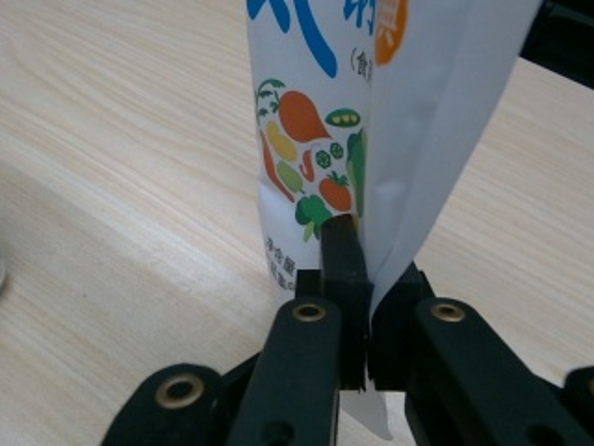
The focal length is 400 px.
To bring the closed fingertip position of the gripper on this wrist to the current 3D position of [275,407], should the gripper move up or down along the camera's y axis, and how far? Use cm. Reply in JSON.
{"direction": "down", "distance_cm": 1.7}

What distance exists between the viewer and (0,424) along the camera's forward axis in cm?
14.3

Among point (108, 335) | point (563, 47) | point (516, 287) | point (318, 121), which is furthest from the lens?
point (563, 47)

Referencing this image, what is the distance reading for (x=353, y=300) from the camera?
79 millimetres

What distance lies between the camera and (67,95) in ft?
0.830

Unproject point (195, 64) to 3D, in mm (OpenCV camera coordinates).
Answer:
(-73, -116, 297)

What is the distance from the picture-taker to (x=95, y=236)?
194mm

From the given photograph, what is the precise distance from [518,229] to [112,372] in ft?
0.759

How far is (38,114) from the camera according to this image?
23.9 centimetres

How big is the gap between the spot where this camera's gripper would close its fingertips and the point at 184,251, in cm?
11.0

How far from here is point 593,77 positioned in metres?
0.905

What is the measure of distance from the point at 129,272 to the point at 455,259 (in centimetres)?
16.7

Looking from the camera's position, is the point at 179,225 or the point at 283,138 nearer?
the point at 283,138

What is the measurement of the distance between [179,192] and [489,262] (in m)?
0.176

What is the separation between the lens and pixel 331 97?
100 millimetres

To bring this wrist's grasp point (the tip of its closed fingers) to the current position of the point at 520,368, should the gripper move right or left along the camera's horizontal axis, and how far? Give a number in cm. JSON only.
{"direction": "right", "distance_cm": 1.6}

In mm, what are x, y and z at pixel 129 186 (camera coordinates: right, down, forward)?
(-88, -19, 216)

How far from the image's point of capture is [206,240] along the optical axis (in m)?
0.203

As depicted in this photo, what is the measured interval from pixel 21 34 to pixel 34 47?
0.019 metres

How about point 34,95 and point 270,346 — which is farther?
point 34,95

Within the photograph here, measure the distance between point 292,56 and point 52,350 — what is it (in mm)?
143

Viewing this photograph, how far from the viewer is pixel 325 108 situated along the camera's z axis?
0.339 ft

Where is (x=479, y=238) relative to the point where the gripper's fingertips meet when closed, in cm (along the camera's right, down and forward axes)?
(9.3, 0.3, 12.1)

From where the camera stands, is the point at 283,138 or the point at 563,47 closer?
the point at 283,138

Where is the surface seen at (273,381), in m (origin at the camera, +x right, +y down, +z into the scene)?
(-0.003, 0.022, 0.055)

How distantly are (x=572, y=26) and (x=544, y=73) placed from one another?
3.132ft

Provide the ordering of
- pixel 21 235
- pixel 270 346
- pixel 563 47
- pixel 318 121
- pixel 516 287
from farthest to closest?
pixel 563 47 > pixel 516 287 > pixel 21 235 > pixel 318 121 > pixel 270 346
